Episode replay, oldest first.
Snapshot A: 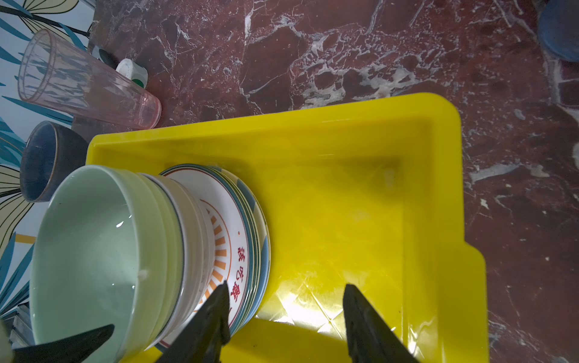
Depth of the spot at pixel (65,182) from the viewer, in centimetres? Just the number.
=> 18.0
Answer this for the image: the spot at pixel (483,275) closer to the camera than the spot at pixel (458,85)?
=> yep
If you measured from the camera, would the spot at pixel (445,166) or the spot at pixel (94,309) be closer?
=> spot at pixel (445,166)
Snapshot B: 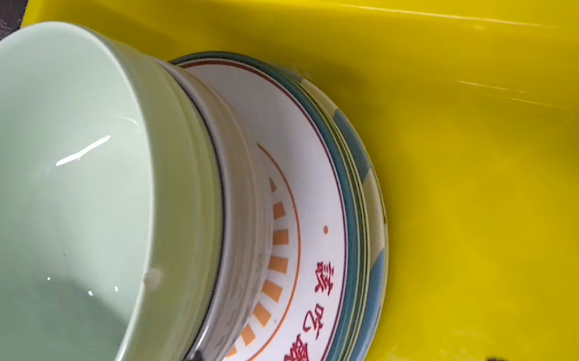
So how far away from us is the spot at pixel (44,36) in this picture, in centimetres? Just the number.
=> 19.6
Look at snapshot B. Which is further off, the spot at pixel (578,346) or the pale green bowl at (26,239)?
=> pale green bowl at (26,239)
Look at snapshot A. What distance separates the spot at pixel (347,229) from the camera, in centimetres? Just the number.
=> 21.2
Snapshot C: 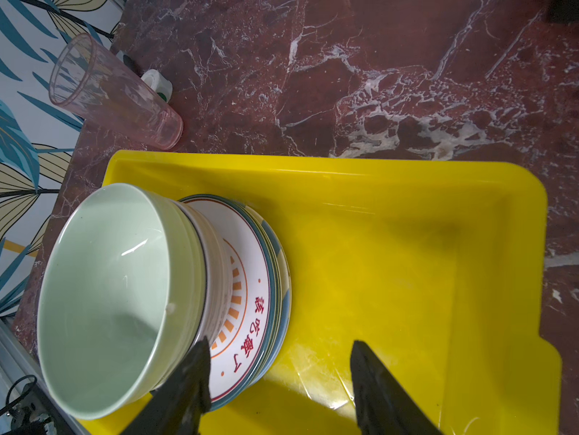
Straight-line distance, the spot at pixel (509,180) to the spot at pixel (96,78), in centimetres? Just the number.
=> 36.8
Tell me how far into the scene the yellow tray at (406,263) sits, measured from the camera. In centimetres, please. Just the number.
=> 22.4
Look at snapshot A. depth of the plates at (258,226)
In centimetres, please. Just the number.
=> 22.3
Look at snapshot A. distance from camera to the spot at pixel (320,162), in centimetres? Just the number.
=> 23.0
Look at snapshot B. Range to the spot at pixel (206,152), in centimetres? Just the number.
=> 18.4
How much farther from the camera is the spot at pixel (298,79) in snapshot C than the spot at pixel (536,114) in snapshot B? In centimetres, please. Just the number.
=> 9.3
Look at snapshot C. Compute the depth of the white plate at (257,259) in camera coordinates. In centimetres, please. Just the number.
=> 23.5
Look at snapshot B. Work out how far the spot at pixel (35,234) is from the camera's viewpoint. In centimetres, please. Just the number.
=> 25.2
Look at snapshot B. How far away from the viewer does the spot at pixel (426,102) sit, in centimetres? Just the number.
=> 24.6
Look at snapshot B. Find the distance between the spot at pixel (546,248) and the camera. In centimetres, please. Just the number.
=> 21.3
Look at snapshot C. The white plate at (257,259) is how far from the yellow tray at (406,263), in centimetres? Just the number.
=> 13.5
